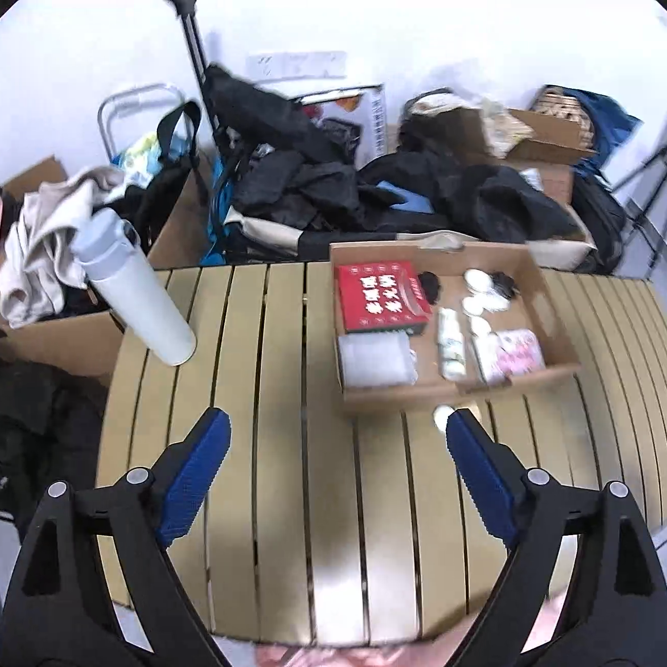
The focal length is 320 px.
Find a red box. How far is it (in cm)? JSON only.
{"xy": [383, 295], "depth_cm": 40.3}
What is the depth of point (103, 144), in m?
0.62
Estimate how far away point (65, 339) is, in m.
0.44
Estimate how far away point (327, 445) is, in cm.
33.7
